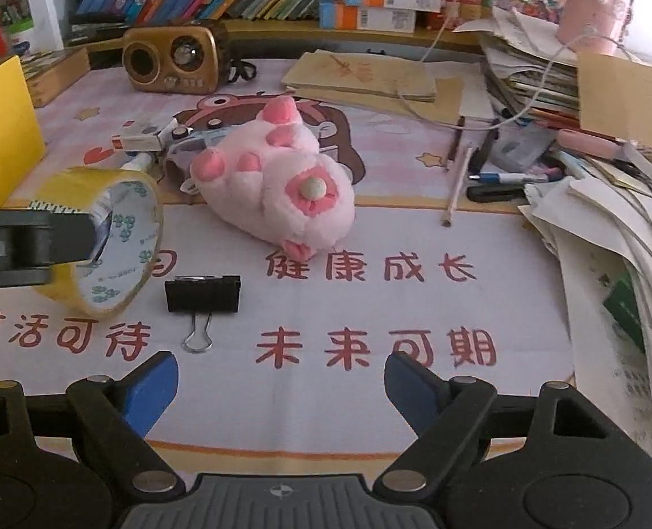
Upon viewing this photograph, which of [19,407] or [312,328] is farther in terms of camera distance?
[312,328]

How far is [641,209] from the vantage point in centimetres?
25.1

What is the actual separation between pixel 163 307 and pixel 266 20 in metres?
0.566

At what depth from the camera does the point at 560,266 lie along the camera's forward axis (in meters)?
0.279

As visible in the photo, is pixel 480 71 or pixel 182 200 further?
pixel 480 71

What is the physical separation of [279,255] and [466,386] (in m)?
0.199

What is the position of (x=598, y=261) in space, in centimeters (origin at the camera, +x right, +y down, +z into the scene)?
(20.0, -0.1, 26.3)

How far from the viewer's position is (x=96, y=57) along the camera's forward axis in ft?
1.913

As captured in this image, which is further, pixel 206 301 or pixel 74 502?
pixel 206 301

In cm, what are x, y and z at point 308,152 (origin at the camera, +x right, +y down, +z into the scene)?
(-1.0, -6.8, 25.1)

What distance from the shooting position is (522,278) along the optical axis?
271 mm

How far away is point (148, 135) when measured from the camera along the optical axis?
1.021 ft

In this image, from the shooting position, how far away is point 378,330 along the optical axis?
0.238 m

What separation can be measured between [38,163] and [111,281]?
0.240m

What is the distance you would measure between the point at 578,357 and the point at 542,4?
57.1 cm

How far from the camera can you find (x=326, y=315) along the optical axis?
24.4cm

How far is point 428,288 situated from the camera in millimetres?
262
